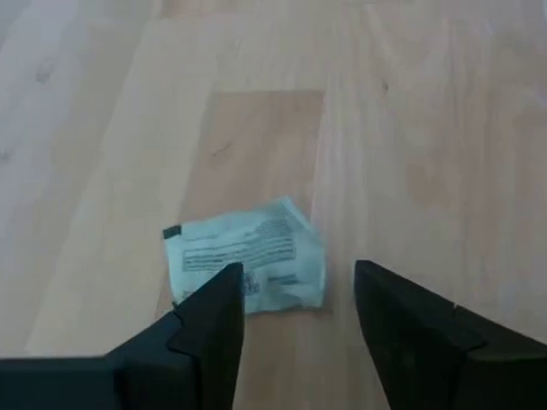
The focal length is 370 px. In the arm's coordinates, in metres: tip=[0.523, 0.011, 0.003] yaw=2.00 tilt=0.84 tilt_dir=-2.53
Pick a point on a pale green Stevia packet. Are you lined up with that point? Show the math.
Pale green Stevia packet: at (250, 261)
Going straight down, the gripper lands at: (297, 273)
Error right in the picture ≈ -0.013 m
Error up in the picture ≈ 0.003 m
Picture right, in the arm's axes = (cos(yaw), sin(yaw)) = (cos(2.00), sin(2.00)) = (-0.416, 0.909)
Picture up, in the arm's axes = (-sin(yaw), cos(yaw)) = (-0.909, -0.416)
Move = error right × picture right + error up × picture up = -0.013 × (-0.416, 0.909) + 0.003 × (-0.909, -0.416) = (0.003, -0.013) m
Target = tip + move = (0.523, 0.011) + (0.003, -0.013) = (0.526, -0.002) m
Distance to move = √(0.003² + (-0.013)²) = 0.013 m
Lined up (within 0.02 m)? 0.013 < 0.02, so yes
